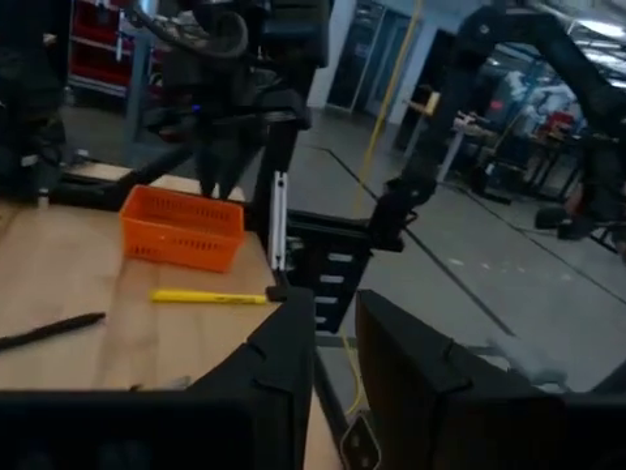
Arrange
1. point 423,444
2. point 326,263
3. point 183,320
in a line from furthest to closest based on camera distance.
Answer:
point 326,263 → point 183,320 → point 423,444

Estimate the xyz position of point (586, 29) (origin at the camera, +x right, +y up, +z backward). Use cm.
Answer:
(298.5, 224.5, -466.8)

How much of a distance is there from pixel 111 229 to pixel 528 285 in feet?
11.041

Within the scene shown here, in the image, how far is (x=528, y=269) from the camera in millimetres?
3599

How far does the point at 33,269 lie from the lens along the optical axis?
1.475 ft

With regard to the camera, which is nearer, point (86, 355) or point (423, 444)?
point (423, 444)

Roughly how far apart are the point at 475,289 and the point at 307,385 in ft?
10.003

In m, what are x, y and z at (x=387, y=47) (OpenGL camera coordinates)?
(0.901, 2.254, -5.110)

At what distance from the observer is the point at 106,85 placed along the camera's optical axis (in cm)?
352.6

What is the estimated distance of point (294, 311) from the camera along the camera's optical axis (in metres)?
0.090

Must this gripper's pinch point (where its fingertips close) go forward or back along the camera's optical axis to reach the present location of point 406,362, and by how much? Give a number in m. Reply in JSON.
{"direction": "back", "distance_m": 0.040}

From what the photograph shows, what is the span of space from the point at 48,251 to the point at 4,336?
14.9 centimetres

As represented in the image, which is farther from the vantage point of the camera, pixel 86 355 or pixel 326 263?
pixel 326 263

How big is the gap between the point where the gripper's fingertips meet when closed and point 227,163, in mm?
356

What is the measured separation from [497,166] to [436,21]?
184.0 centimetres

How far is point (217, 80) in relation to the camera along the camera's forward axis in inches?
16.14

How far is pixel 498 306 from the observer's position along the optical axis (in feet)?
9.130

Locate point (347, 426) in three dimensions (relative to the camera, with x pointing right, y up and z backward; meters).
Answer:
(0.032, -0.175, -0.385)

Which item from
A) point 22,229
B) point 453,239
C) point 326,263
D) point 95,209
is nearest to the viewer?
point 22,229

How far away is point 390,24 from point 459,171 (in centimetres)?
193.0

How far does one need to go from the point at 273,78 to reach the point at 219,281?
0.841 ft

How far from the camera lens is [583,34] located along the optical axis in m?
4.695

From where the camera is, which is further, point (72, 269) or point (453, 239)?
point (453, 239)

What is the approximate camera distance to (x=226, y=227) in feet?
2.047

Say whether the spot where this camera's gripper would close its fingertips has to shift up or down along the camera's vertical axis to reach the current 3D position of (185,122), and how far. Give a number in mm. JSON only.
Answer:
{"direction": "up", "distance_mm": 137}

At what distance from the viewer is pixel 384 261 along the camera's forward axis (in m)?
2.885

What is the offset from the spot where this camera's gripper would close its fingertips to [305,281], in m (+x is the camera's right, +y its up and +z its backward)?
(-0.020, -0.064, -0.653)
